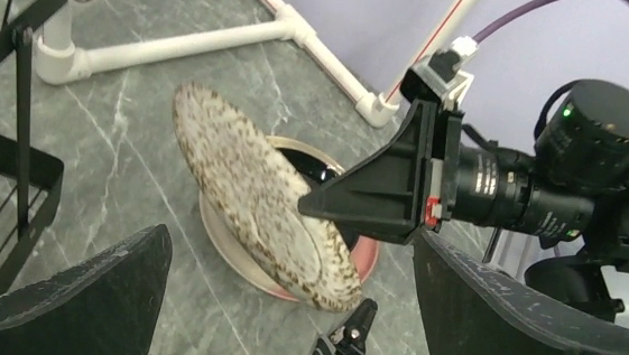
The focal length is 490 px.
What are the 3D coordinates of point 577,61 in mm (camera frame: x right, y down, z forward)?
(337, -149, 620)

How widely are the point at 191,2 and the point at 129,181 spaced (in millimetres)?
335

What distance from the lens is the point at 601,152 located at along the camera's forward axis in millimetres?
291

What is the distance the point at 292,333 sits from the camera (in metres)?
0.46

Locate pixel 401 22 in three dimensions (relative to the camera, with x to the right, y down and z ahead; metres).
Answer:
(0.129, -0.228, 0.718)

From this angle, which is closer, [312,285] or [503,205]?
[312,285]

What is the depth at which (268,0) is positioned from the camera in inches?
29.59

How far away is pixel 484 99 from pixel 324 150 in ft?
0.86

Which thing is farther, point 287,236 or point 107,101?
point 107,101

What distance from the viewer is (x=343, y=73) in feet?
2.34

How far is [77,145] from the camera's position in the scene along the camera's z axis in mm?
475

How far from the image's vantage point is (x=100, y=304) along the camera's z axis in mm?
100

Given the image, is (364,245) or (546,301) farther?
(364,245)

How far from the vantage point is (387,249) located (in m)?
0.57

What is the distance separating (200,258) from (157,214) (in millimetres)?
61

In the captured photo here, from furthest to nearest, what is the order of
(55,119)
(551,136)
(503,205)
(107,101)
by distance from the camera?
(107,101), (55,119), (503,205), (551,136)

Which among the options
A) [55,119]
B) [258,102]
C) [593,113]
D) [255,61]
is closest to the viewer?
[593,113]

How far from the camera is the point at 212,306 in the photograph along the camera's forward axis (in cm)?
43.7

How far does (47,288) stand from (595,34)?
66.9cm

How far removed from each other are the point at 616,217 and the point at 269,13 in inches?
23.12

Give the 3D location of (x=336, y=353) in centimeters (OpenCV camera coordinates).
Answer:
(2.1, 16.8, 45.9)

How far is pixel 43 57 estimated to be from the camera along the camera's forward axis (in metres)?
0.47

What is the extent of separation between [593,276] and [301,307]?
0.28 meters
